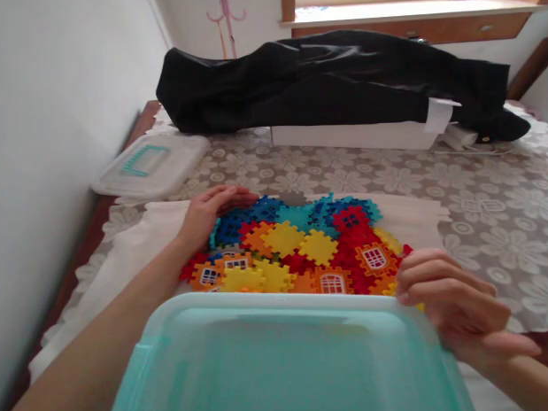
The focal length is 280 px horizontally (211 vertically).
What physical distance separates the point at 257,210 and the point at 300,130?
32.4 cm

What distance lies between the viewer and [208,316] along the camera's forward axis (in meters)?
0.295

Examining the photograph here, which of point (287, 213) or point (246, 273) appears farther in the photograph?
point (287, 213)

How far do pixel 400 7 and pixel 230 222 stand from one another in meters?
2.215

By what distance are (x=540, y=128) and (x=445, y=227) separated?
0.520 m

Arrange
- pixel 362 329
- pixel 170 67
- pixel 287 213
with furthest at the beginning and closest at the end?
1. pixel 170 67
2. pixel 287 213
3. pixel 362 329

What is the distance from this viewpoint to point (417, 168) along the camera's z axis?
21.85 inches

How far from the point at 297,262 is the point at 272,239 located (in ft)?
0.165

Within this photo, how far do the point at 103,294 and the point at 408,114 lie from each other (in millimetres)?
597

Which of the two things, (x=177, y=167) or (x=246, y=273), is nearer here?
(x=246, y=273)

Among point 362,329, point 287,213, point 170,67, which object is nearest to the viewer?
point 362,329

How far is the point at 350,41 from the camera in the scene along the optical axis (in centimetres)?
50.5

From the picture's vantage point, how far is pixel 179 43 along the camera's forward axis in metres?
1.310

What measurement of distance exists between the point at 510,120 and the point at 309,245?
1.793 ft

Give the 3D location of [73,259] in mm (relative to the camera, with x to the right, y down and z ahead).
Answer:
(-320, 112, 466)

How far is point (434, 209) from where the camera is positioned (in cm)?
47.4

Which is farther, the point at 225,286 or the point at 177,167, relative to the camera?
the point at 177,167

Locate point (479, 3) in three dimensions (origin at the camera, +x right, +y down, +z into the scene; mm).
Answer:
(1249, -1618, 1526)

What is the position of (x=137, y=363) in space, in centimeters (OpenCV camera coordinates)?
(-10.9, 16.5, 24.2)

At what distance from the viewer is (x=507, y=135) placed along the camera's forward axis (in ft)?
1.827

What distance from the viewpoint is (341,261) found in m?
0.395

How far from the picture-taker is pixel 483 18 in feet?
4.973

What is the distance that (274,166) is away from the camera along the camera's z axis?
0.579 metres
